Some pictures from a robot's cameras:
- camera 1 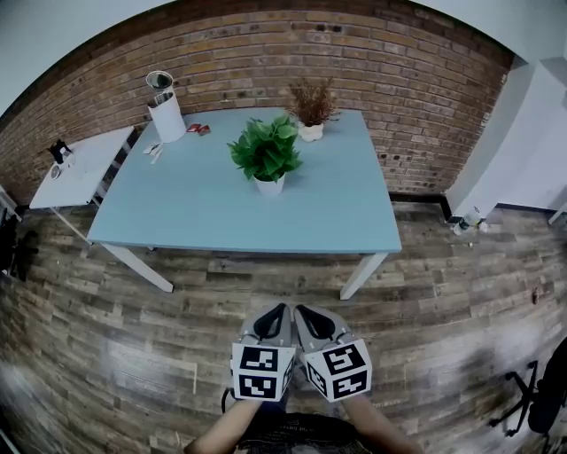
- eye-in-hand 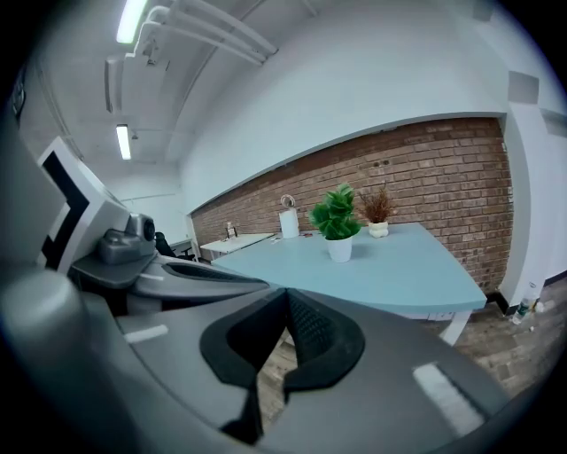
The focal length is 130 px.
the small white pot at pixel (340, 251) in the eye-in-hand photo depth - 0.5 m
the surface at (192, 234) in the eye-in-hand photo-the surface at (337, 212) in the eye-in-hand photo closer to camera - The surface at (337, 212) in the eye-in-hand photo
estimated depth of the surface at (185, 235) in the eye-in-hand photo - 3.2 m
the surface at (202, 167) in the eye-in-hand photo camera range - 2.1 m
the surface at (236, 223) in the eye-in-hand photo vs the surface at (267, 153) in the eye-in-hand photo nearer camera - The surface at (267, 153) in the eye-in-hand photo
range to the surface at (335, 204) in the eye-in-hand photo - 0.4 m
